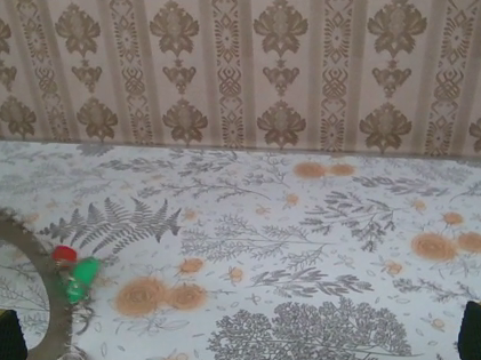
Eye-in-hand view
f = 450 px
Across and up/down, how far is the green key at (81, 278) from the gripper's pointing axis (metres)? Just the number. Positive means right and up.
[-0.140, -0.199]

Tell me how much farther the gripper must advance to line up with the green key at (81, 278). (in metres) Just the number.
0.251

